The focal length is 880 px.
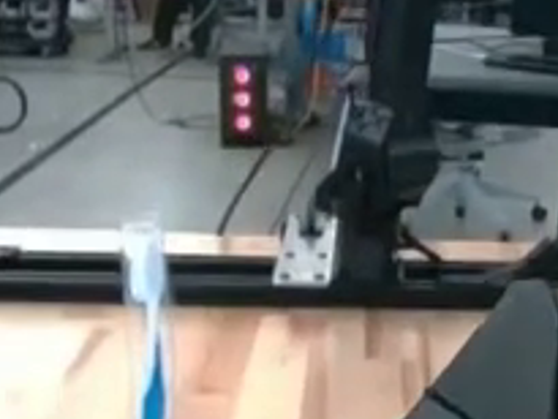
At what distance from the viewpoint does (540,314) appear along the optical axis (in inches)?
3.66

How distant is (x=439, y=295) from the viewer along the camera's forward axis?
620mm

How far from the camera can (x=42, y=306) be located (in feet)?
2.06

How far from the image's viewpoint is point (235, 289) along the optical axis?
0.63 metres

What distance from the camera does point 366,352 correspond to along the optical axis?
1.847 ft

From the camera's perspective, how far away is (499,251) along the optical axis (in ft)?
2.24

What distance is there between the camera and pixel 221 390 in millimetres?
534
